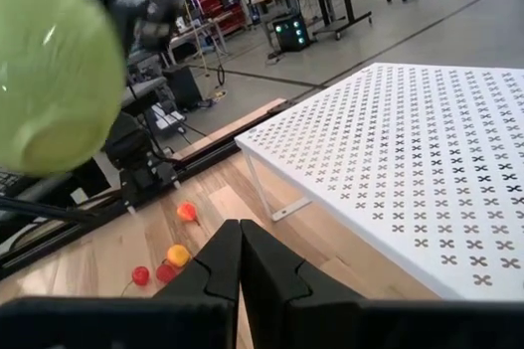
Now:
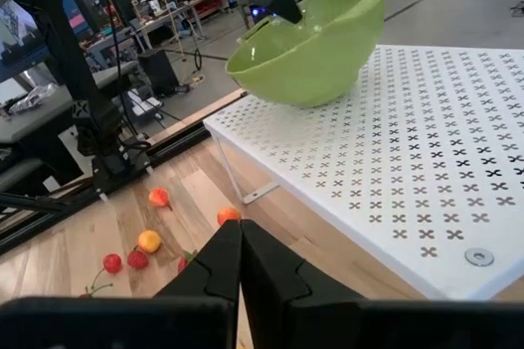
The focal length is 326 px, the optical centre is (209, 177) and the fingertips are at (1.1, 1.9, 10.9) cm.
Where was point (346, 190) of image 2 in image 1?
[370, 201]
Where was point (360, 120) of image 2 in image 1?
[383, 137]
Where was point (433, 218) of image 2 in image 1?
[453, 229]
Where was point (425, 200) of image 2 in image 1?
[446, 212]
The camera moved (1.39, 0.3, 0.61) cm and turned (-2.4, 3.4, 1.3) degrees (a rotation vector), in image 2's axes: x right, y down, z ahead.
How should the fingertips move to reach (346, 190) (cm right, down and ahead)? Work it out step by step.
In image 1: (370, 201)
Lens distortion: small
Without the rotation = (370, 201) rotated by (2.4, -3.4, -1.3) degrees = (347, 184)
Disparity in y = 184 - 190 = -6 px, too small to triangulate
Depth ≈ 20.6 cm
Right of the camera = (x - centre x) * depth / focal length = (346 - 209) * 20.6 / 326 = 8.7 cm
Down from the camera = (y - centre y) * depth / focal length = (190 - 177) * 20.6 / 326 = 0.8 cm
Offset = (right, down, depth) - fingertips = (8.7, 0.8, 20.6) - (1.1, 1.9, 10.9) = (7.6, -1.1, 9.7) cm
Would the fingertips close on that exact spot? no
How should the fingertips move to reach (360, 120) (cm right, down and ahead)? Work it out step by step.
In image 1: (383, 137)
Lens distortion: small
Without the rotation = (383, 137) rotated by (2.4, -3.4, -1.3) degrees = (359, 121)
Disparity in x = 359 - 360 = -1 px, too small to triangulate
Depth ≈ 26.6 cm
Right of the camera = (x - centre x) * depth / focal length = (360 - 209) * 26.6 / 326 = 12.3 cm
Down from the camera = (y - centre y) * depth / focal length = (120 - 177) * 26.6 / 326 = -4.7 cm
Offset = (right, down, depth) - fingertips = (12.3, -4.7, 26.6) - (1.1, 1.9, 10.9) = (11.2, -6.6, 15.7) cm
Would the fingertips close on that exact spot? no
